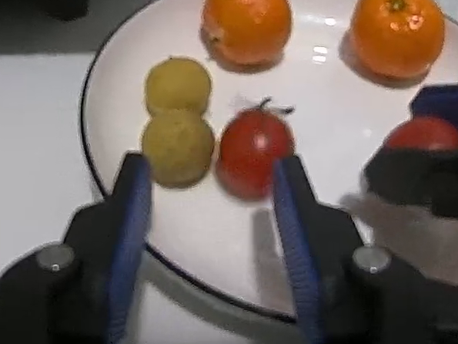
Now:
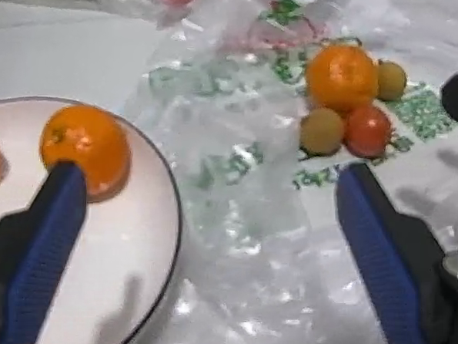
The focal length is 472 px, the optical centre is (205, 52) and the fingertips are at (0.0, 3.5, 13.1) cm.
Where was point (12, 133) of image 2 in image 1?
[298, 5]
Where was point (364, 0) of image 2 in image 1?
out of view
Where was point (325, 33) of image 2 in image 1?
out of view
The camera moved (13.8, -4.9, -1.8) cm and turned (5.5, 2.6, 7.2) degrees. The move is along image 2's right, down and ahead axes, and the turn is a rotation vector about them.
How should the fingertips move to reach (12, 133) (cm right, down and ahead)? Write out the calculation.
Match in image 1: (298, 5)
Lens distortion: significant, but it mostly cancels in the depth
Without the rotation = (298, 5) rotated by (-5.5, -2.6, -7.2) degrees = (272, 41)
Disparity in x = 272 − 12 = 260 px
Pixels from centre = 272 − 205 = 67 px
Depth = (focal length × move right − pixels from centre × move ahead) ÷ disparity = (472 × 13.8 − 67 × (-1.8)) ÷ 260 = (6513.6 − (-120.6)) ÷ 260 = 6634.2 ÷ 260 = 25.5 cm
Right of the camera ≈ -11.2 cm
Down from the camera ≈ 4.7 cm
Offset = (right, down, depth) − fingertips = (-11.2, 4.7, 25.5) − (0.0, 3.5, 13.1) = (-11.2, 1.2, 12.4) cm
Between the fingers? no
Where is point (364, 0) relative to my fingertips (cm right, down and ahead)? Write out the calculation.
Match in image 1: out of view, so can't triangulate
Depth ≈ 33.9 cm
Right of the camera ≈ 11.9 cm
Down from the camera ≈ -3.9 cm
Offset = (right, down, depth) − fingertips = (11.9, -3.9, 33.9) − (0.0, 3.5, 13.1) = (11.9, -7.4, 20.8) cm
Between the fingers? no
